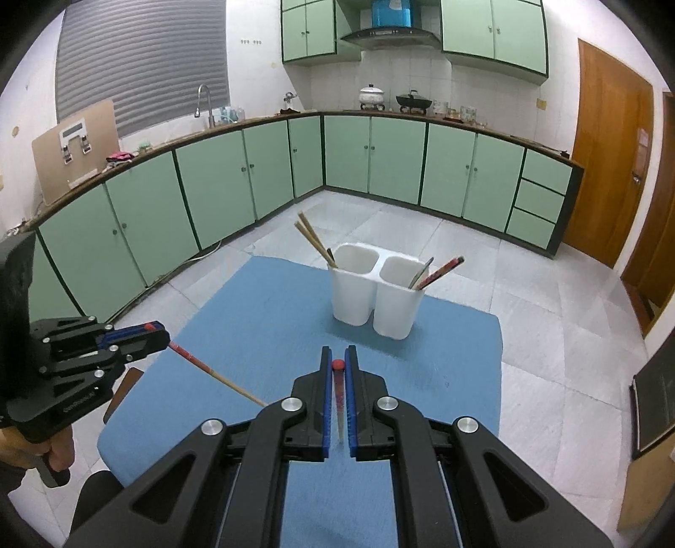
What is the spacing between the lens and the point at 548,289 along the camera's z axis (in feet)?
4.095

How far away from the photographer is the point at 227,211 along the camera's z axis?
1558 mm

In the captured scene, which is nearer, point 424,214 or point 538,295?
point 538,295

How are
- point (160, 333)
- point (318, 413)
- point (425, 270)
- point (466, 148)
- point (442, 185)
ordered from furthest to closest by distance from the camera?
point (442, 185)
point (466, 148)
point (425, 270)
point (160, 333)
point (318, 413)

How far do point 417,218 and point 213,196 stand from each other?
147.9 cm

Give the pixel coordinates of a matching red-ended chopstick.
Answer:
(338,401)

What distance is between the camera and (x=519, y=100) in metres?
1.310

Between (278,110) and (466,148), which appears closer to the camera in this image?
(466,148)

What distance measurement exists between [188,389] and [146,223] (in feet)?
3.992

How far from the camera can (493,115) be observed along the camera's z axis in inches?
60.64

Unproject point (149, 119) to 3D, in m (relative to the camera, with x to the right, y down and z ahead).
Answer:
(-1.331, -1.186, 1.167)

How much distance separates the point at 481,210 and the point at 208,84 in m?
2.375

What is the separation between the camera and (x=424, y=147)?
1.650m

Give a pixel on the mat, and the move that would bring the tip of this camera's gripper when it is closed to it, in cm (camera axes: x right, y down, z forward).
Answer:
(262, 312), offset (-14.5, 1.1, 35.0)

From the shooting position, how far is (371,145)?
1.875m

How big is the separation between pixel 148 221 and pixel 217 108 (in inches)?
47.57

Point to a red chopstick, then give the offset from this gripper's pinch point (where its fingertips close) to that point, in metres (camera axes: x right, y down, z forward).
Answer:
[440, 271], offset (0.117, -0.054, 0.154)

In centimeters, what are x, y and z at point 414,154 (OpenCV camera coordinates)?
(58.1, -101.1, 173.6)

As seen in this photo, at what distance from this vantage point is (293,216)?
1.945 meters

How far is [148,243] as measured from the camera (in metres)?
1.156
